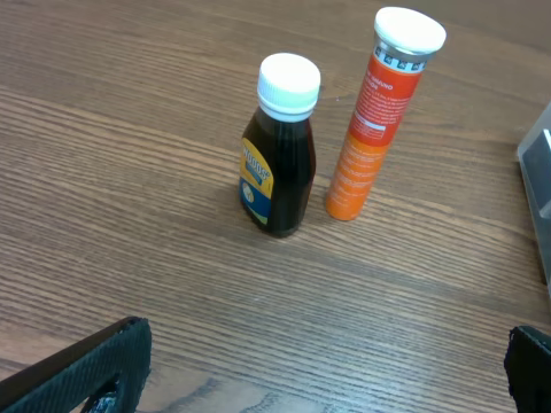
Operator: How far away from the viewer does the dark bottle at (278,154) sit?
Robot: Roughly 19.9 centimeters.
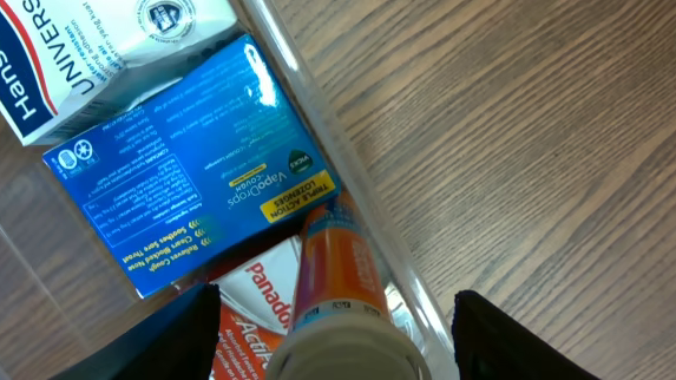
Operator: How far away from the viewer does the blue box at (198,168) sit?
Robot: Roughly 17.2 centimeters.
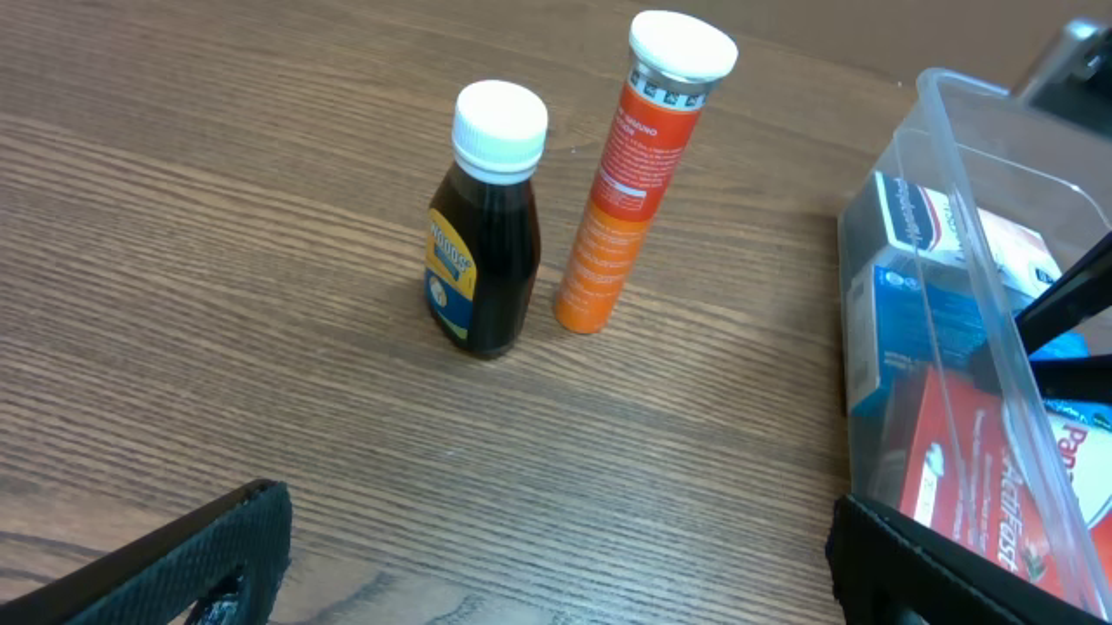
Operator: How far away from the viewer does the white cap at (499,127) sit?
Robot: Roughly 17.3 centimeters.
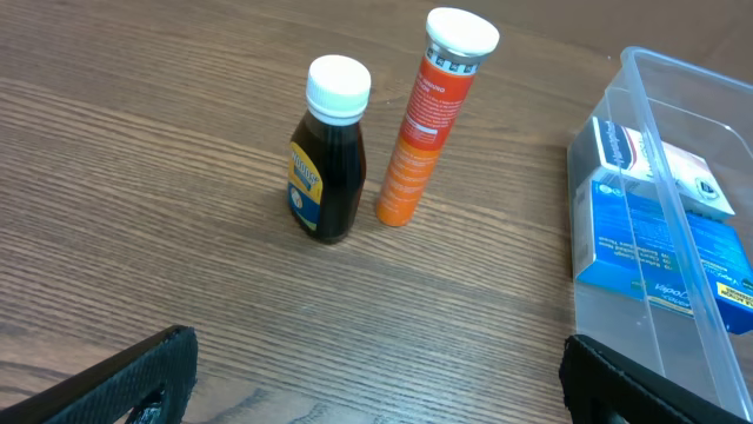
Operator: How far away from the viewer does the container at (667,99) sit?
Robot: Roughly 32.3 centimeters.
